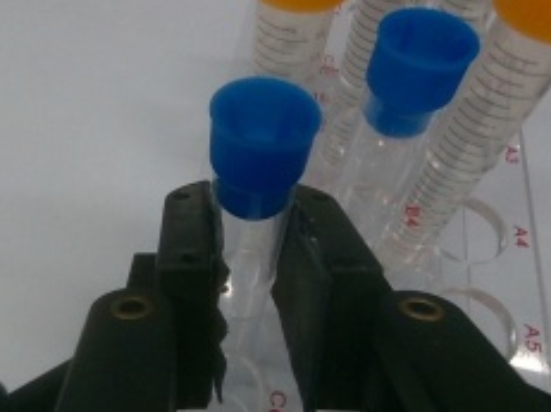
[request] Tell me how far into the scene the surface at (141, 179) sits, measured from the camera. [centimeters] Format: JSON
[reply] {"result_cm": 20.8}
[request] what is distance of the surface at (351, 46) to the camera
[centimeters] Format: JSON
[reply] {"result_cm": 14.5}
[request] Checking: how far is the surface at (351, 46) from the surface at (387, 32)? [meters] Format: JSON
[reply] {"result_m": 0.057}
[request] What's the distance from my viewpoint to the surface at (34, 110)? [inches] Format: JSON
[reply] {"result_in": 8.8}
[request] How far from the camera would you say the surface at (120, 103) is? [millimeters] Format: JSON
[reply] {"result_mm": 229}
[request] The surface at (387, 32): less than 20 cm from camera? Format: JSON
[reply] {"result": true}
